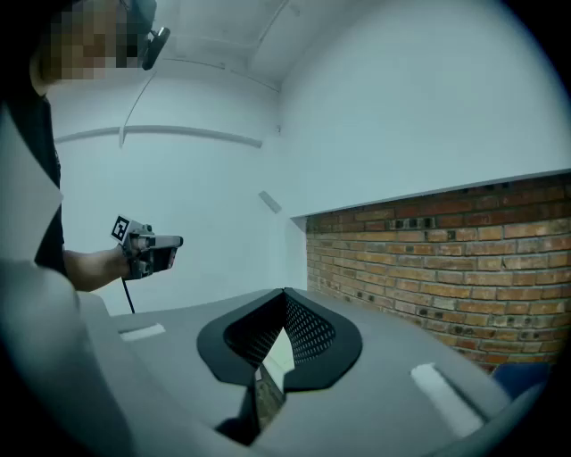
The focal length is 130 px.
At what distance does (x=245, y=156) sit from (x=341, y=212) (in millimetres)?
935

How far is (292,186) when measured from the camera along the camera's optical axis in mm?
1062

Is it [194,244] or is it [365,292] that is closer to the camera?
[365,292]

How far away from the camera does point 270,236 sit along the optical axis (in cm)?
117.3

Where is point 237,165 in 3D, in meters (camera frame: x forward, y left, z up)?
(1.068, 0.419, 0.508)

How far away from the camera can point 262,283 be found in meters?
1.093

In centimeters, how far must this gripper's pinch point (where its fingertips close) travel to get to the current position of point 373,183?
60.7

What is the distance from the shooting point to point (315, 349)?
64 millimetres

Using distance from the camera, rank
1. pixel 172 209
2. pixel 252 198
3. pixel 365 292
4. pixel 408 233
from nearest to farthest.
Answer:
pixel 408 233 → pixel 365 292 → pixel 172 209 → pixel 252 198

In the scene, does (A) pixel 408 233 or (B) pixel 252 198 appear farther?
(B) pixel 252 198

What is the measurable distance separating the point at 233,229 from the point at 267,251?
0.339m

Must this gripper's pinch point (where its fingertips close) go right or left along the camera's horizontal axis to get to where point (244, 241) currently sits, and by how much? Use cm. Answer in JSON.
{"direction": "left", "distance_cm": 33.0}

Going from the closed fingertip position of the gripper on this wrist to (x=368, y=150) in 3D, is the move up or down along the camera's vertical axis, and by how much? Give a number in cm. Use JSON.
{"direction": "up", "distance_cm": 39.2}

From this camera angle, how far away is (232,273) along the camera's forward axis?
0.980 m

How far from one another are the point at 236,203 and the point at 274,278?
72.8 cm

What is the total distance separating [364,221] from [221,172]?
1093 mm

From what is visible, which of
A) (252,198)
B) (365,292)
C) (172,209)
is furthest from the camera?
(252,198)

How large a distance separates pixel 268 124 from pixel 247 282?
148.7 cm

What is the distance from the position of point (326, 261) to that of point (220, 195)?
95.2cm

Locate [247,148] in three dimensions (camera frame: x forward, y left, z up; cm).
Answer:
(111.7, 35.7, 69.8)

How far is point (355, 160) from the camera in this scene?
58.0cm

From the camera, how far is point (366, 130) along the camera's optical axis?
1.666ft

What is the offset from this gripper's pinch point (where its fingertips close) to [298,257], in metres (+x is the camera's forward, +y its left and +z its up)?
(1.021, -0.108, -0.226)

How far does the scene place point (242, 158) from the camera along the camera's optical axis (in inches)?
42.92

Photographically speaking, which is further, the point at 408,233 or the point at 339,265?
the point at 339,265

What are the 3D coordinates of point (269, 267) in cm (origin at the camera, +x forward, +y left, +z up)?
(113.9, 14.6, -37.1)

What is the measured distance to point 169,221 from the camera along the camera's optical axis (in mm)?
787
